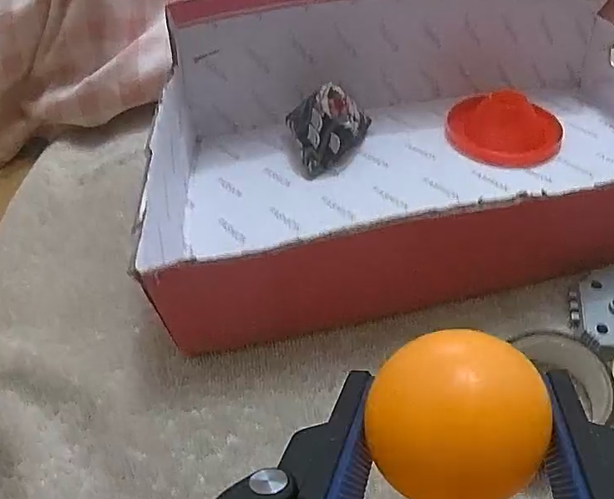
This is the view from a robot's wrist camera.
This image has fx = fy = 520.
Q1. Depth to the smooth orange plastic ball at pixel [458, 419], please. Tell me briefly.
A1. 87 millimetres, roughly.

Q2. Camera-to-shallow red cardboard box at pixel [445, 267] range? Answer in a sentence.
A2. It's roughly 193 millimetres from the lens.

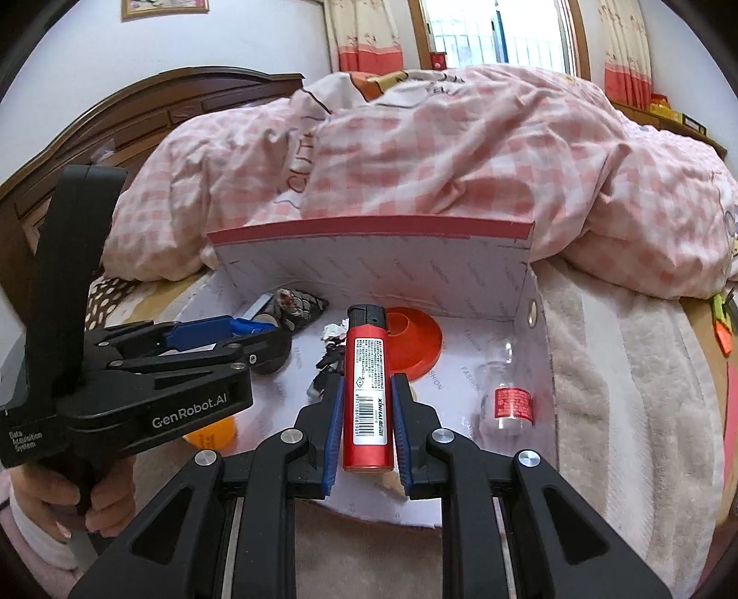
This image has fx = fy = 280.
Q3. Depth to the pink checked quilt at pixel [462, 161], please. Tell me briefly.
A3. 223 millimetres, roughly.

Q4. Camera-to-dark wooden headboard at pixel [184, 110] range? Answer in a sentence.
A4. It's roughly 842 millimetres from the lens.

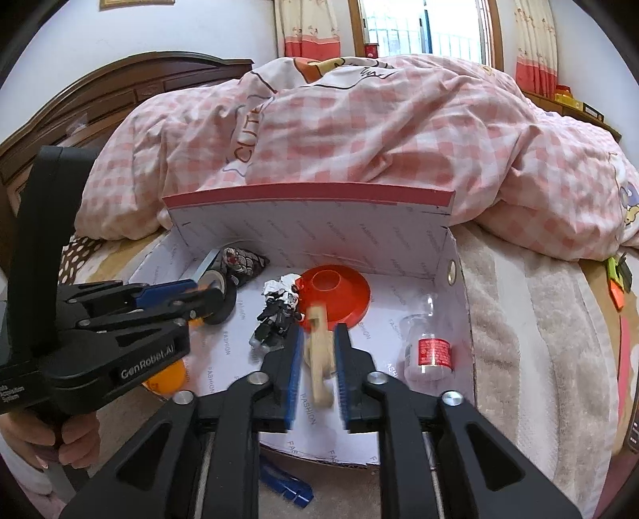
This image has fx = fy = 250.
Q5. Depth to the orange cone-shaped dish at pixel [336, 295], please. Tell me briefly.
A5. 188 millimetres, roughly.

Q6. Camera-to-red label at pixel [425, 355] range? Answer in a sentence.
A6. It's roughly 132 millimetres from the lens.

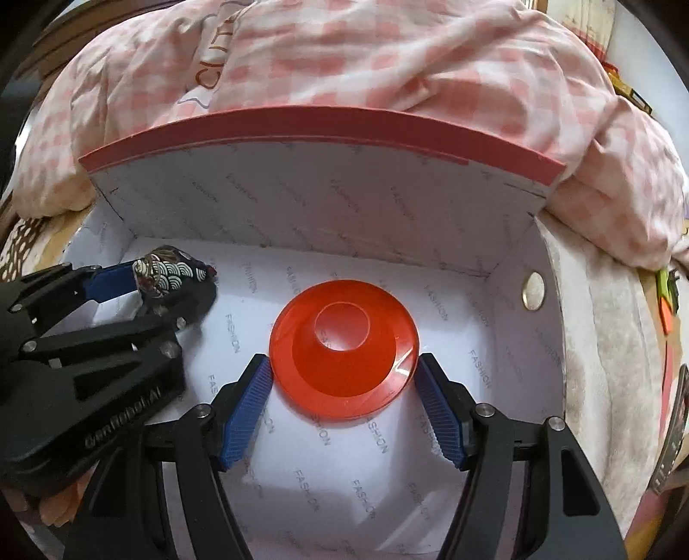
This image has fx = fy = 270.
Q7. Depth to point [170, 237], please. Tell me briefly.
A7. 169 millimetres, roughly.

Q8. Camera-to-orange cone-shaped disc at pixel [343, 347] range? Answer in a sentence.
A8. It's roughly 112 millimetres from the lens.

